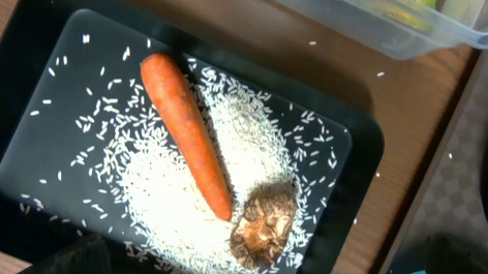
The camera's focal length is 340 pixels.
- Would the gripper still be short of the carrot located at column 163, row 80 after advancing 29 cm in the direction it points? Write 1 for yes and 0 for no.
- 0
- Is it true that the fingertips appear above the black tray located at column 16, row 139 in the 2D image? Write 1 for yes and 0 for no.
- 0
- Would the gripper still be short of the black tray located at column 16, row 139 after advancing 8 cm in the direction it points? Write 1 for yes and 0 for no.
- 1
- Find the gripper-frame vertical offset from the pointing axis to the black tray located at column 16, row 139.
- 4.5 cm down
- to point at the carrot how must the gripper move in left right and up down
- 7.4 cm to the left; 0.1 cm up
